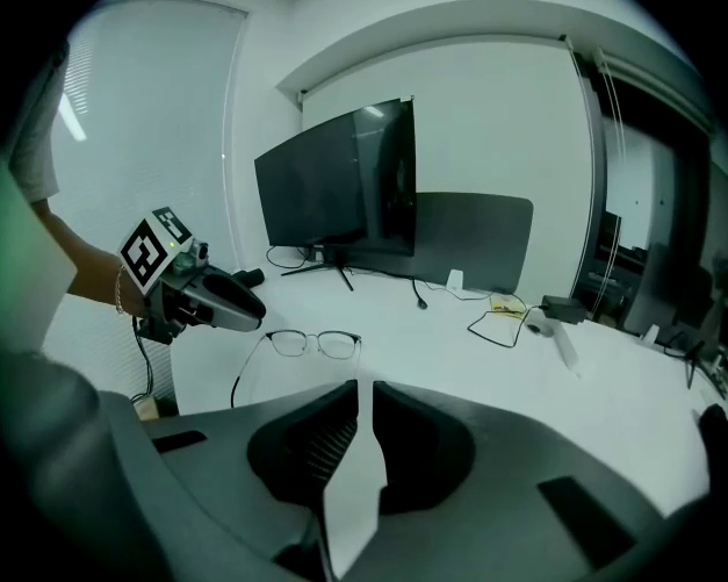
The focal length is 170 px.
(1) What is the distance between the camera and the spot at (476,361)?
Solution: 0.23m.
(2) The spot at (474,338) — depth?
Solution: 0.28m.
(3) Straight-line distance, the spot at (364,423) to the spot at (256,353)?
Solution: 0.22m.
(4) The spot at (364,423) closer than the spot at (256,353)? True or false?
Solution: True.
